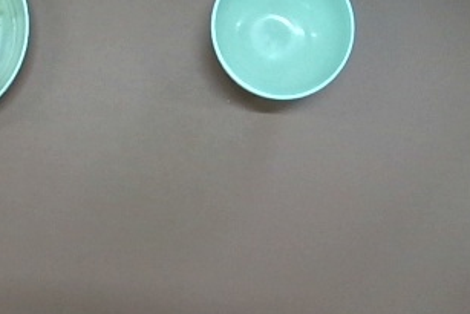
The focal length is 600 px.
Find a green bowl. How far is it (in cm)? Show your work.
Position in the image: (282, 14)
Edge pixels: (212, 26), (354, 26)
Span in the image = 354 - 212 = 142 px
Physical span ~ 13.4 cm
Distance from the camera = focal length * physical span / span in the image = 600 * 13.4 / 142 = 56.6 cm
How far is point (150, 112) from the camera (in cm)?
60.1
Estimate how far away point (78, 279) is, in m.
0.60
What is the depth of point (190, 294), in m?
0.61
